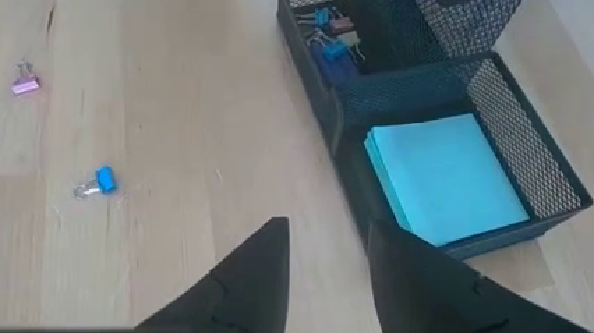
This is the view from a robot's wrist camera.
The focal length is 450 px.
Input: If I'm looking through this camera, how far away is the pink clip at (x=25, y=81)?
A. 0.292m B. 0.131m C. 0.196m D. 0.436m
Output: A.
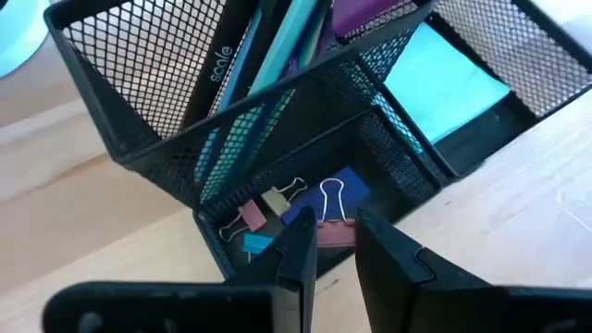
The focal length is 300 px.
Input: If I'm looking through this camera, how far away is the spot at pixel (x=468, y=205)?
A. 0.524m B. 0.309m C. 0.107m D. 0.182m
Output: D.
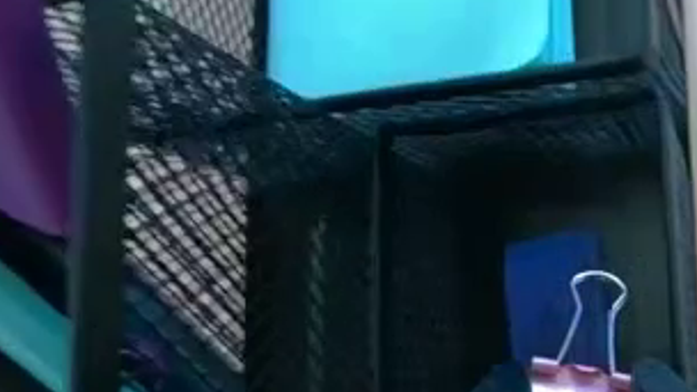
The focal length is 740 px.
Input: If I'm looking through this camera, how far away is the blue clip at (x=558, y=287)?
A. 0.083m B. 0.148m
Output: B.
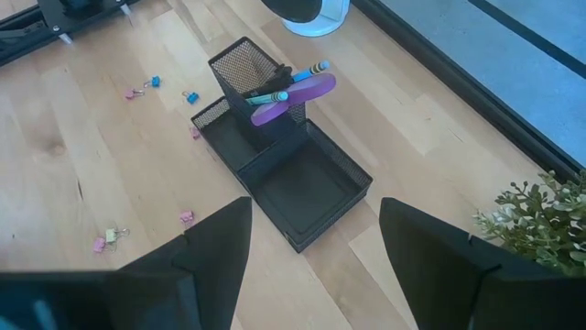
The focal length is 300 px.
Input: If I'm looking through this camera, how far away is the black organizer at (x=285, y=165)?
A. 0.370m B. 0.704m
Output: A.
